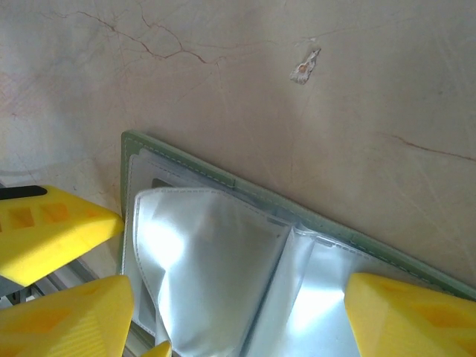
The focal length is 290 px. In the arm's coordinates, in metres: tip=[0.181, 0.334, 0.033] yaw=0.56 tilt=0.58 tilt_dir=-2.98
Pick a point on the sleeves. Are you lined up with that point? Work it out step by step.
Sleeves: at (208, 260)
Where the gripper would land: (260, 267)
Offset right in the picture ≈ -0.024 m
Offset up in the picture ≈ -0.004 m
Picture right, in the arm's axes = (cos(yaw), sin(yaw)) = (cos(0.56), sin(0.56)) = (0.847, 0.531)
Picture up, in the arm's axes = (-sin(yaw), cos(yaw)) = (-0.531, 0.847)
Move = offset right * picture right + offset up * picture up = -0.024 * (0.847, 0.531) + (-0.004) * (-0.531, 0.847) = (-0.018, -0.016) m
Goal = tip + move = (0.181, 0.334) + (-0.018, -0.016) = (0.163, 0.318) m
Length of the move = sqrt((-0.018)^2 + (-0.016)^2) = 0.024 m
Lined up (within 0.02 m)? 0.024 >= 0.02, so no
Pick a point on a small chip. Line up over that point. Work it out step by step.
Small chip: at (305, 65)
Where the gripper would land: (260, 267)
Offset right in the picture ≈ 0.012 m
Offset up in the picture ≈ 0.068 m
Picture right, in the arm's axes = (cos(yaw), sin(yaw)) = (cos(0.56), sin(0.56)) = (0.847, 0.531)
Picture up, in the arm's axes = (-sin(yaw), cos(yaw)) = (-0.531, 0.847)
Move = offset right * picture right + offset up * picture up = 0.012 * (0.847, 0.531) + 0.068 * (-0.531, 0.847) = (-0.026, 0.064) m
Goal = tip + move = (0.181, 0.334) + (-0.026, 0.064) = (0.155, 0.398) m
Length of the move = sqrt((-0.026)^2 + 0.064^2) = 0.069 m
Lined up to begin with (within 0.02 m)? 0.069 >= 0.02, so no
